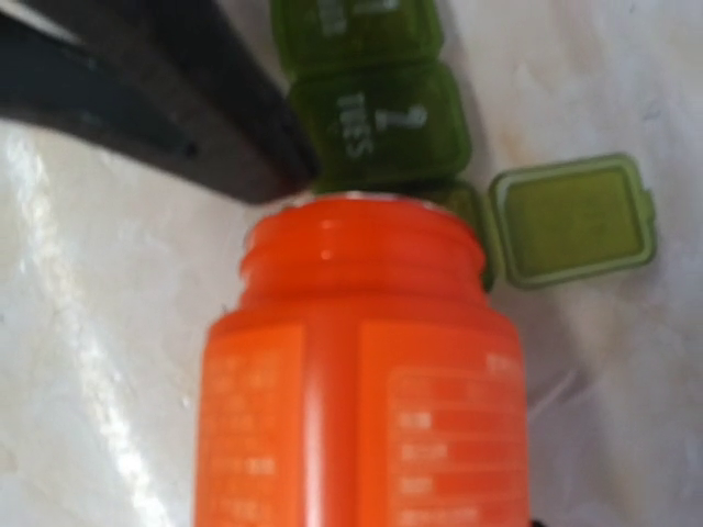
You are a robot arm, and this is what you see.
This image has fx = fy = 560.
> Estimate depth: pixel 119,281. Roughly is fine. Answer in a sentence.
Looking through the camera, pixel 119,281 is about 6in away.
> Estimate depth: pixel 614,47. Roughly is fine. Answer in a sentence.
Looking through the camera, pixel 614,47 is about 6in away.
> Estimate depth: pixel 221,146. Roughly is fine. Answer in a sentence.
Looking through the camera, pixel 221,146 is about 3in away.
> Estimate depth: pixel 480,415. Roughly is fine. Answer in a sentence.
Looking through the camera, pixel 480,415 is about 3in away.
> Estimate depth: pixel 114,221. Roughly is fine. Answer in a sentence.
Looking through the camera, pixel 114,221 is about 6in away.
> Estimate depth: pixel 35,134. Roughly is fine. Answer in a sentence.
Looking through the camera, pixel 35,134 is about 6in away.
